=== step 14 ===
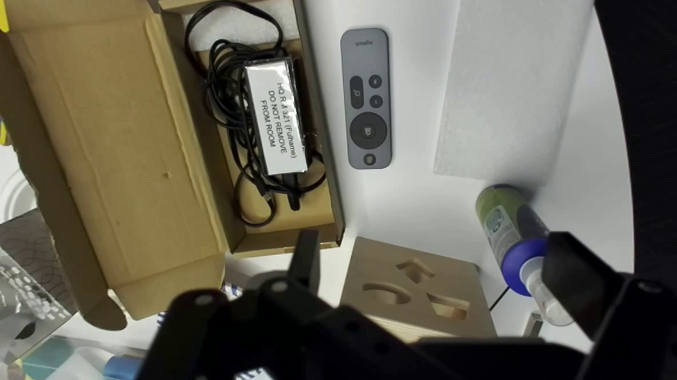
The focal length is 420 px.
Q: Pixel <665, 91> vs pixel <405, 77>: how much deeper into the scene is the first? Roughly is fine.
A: around 686 millimeters
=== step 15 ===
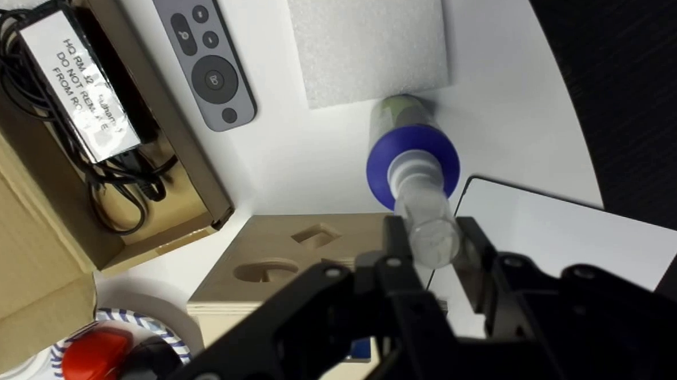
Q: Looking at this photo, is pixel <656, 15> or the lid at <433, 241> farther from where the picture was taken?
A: pixel <656, 15>
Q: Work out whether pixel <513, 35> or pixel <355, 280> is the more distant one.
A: pixel <513, 35>
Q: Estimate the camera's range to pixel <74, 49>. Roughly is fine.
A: around 308 millimeters
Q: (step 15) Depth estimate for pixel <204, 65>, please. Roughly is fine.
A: around 346 millimeters
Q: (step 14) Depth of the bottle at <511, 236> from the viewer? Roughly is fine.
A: around 334 millimeters
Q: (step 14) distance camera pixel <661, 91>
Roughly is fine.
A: around 1103 millimeters
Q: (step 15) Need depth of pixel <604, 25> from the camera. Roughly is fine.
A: around 1034 millimeters
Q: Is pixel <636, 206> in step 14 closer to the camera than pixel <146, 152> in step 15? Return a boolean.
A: false
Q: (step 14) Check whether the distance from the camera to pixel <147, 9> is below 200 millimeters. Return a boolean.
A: false
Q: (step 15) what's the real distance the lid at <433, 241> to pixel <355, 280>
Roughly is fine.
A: around 44 millimeters
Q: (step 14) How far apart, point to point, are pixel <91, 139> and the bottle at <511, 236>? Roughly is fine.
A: around 380 millimeters
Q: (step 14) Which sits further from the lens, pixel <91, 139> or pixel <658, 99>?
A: pixel <658, 99>
